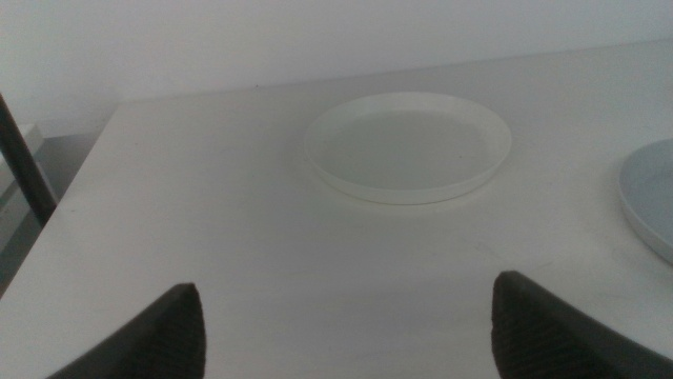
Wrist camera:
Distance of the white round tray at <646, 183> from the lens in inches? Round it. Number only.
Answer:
15
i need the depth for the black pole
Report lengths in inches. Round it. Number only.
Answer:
16
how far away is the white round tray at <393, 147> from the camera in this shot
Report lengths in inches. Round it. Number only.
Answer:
18
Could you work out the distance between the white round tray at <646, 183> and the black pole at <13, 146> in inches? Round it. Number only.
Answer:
20
